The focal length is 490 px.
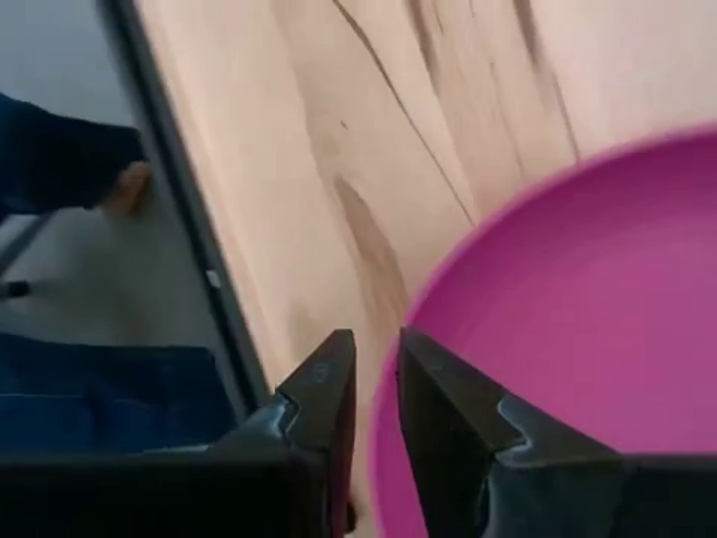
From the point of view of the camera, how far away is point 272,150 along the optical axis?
0.631 ft

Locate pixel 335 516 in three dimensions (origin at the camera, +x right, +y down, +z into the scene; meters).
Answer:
(-0.003, 0.036, 0.070)

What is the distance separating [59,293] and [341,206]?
3.514 ft

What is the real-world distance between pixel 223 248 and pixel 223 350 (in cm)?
4.4

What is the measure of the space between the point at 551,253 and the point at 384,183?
6.3cm

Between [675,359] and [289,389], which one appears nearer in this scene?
[289,389]

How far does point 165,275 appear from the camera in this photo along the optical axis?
3.093 feet

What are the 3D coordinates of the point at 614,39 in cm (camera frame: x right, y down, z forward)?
(7.9, -7.1, 15.3)

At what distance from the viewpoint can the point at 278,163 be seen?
192 mm

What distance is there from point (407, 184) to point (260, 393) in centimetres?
10.6

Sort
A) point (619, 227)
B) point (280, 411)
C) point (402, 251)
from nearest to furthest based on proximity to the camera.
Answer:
1. point (280, 411)
2. point (619, 227)
3. point (402, 251)

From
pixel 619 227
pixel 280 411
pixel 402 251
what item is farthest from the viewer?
pixel 402 251

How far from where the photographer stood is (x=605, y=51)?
0.15 meters

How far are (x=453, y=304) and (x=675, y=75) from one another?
0.314 ft

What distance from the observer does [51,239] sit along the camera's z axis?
3.353 ft

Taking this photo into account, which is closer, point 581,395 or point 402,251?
point 581,395

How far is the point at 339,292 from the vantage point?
190 mm

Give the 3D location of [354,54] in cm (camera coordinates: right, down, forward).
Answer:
(-0.2, -7.9, 17.8)

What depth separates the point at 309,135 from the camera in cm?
18.7

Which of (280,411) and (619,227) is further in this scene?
(619,227)

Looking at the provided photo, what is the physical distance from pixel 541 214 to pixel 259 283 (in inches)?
4.42

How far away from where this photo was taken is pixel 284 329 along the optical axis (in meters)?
0.20

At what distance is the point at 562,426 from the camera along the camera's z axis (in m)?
0.06
